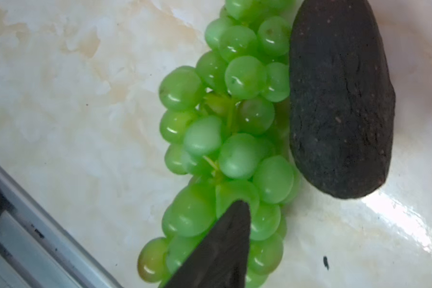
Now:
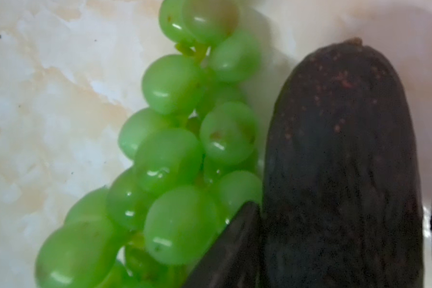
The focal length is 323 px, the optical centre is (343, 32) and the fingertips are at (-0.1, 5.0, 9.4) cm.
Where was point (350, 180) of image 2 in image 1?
[337, 55]
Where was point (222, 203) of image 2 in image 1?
[269, 75]
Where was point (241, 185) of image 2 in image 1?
[280, 70]
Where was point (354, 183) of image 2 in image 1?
[340, 58]
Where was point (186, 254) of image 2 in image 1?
[247, 92]
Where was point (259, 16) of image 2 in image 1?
out of view
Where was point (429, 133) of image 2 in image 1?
[404, 56]
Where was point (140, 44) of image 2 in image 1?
out of view
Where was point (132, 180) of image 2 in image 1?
[214, 55]
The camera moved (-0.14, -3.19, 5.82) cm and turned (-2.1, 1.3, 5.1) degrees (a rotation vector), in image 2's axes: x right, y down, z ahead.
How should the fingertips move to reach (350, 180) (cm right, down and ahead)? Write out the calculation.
In image 1: (337, 55)
Lens distortion: small
With the camera's turn undone = (337, 55) rotated by (2.1, -1.3, -5.1) degrees = (331, 44)
Shift in y = 44 - 180 = -136 px
Pixels from centre = 44 - 32 = 12 px
Depth = (focal length * move down - pixels from centre * move ahead) / shift = (323 * (-3.19) - 12 * 5.82) / (-136) = (-1030.37 - 69.84) / (-136) = -1100.21 / (-136) = 8.1 cm
Right of the camera ≈ 0.2 cm
Down from the camera ≈ 3.5 cm
From the fingertips = (right, down, depth) - fingertips = (0.2, 3.5, 8.1) - (-0.1, 5.0, 9.4) = (0.3, -1.5, -1.3) cm
Between the fingers? no
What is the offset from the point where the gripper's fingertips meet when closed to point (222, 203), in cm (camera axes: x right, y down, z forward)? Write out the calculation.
In image 1: (269, 75)
Lens distortion: small
With the camera's turn undone = (269, 75) rotated by (2.1, -1.3, -5.1) degrees = (265, 70)
Shift in y = 70 - 203 = -133 px
Pixels from centre = 70 - 32 = 38 px
Depth = (focal length * move down - pixels from centre * move ahead) / shift = (323 * (-3.19) - 38 * 5.82) / (-133) = (-1030.37 - 221.16) / (-133) = -1251.53 / (-133) = 9.4 cm
Right of the camera ≈ -3.5 cm
Down from the camera ≈ 4.7 cm
From the fingertips = (right, down, depth) - fingertips = (-3.5, 4.7, 9.4) - (-0.1, 5.0, 9.4) = (-3.4, -0.3, 0.0) cm
Between the fingers? maybe
